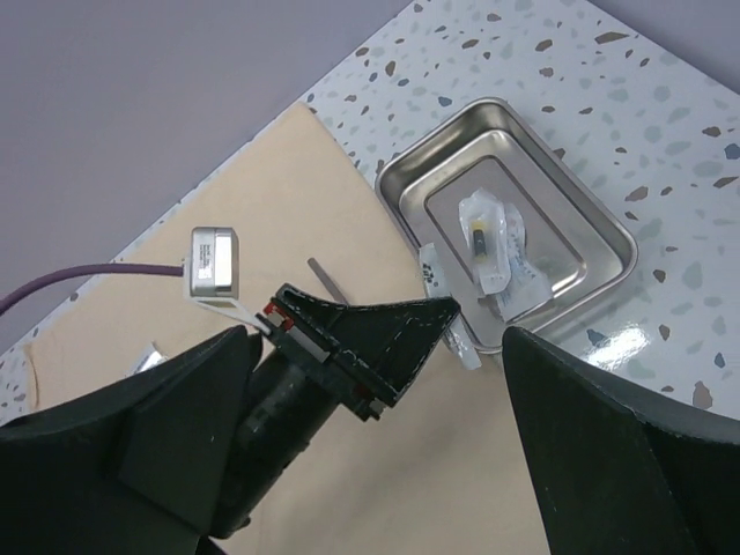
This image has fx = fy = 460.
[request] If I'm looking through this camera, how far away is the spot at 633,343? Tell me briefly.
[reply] Maybe 14.5 inches.
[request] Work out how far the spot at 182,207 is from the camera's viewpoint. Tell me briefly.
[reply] Its depth is about 27.1 inches.
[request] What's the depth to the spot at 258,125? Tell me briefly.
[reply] The camera is 26.4 inches from the spot at 258,125.
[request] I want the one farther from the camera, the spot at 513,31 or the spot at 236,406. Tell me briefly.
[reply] The spot at 513,31, I'd say.
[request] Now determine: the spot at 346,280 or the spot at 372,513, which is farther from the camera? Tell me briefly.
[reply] The spot at 346,280, by depth.
